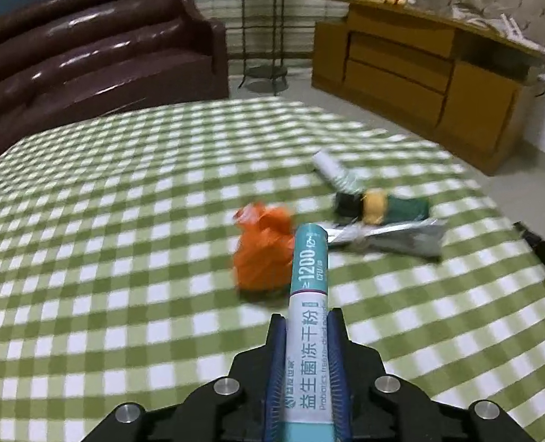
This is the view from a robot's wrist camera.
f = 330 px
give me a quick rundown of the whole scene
A gripper with dark fingers is at the bottom of the view, with a slim teal and white stick-like item upright in front of it. Beyond it on the covered table are a crumpled orange piece and a few small items, including a silvery one and a dark one with a yellowish band. A dark brown sofa and wooden furniture are in the background.

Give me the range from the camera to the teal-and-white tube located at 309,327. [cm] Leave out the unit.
10.7

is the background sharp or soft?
soft, a bit blurry

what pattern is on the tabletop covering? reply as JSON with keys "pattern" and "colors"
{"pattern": "checked", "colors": ["green", "white"]}

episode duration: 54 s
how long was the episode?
54 s

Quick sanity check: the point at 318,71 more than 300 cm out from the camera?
No

